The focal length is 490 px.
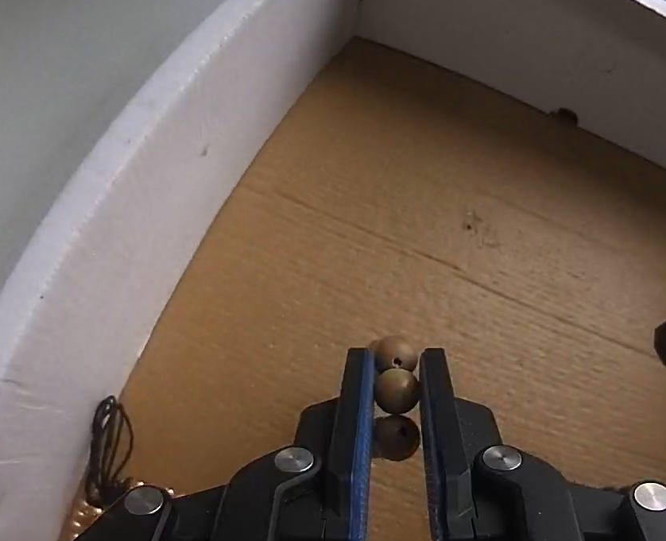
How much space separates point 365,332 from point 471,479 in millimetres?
138

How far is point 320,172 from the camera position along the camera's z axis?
0.797ft

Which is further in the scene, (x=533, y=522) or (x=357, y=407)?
(x=357, y=407)

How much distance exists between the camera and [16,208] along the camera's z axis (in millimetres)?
239

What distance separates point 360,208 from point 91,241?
0.134m

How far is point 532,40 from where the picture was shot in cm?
22.8

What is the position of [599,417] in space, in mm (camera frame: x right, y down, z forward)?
(123, 72, 199)

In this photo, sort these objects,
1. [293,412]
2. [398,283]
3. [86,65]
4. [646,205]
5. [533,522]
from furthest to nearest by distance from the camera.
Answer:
[86,65], [646,205], [398,283], [293,412], [533,522]

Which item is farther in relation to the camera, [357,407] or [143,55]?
[143,55]

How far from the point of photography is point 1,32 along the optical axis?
295 mm

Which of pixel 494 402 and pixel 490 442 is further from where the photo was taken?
pixel 494 402

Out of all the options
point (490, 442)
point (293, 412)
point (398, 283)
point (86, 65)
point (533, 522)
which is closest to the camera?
point (533, 522)

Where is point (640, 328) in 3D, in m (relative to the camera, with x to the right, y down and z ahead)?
(0.157, 0.033, 0.216)

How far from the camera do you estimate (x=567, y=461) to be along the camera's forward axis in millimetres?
192

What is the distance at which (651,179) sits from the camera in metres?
0.250

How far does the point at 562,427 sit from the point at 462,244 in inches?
3.95

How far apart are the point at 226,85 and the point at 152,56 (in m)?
0.146

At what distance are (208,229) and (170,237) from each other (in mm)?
39

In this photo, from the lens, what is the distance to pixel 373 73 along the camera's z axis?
269 mm

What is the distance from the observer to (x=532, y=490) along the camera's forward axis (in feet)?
0.225

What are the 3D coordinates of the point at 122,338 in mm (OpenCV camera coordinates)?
(-85, 28, 183)

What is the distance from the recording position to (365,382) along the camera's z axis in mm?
107
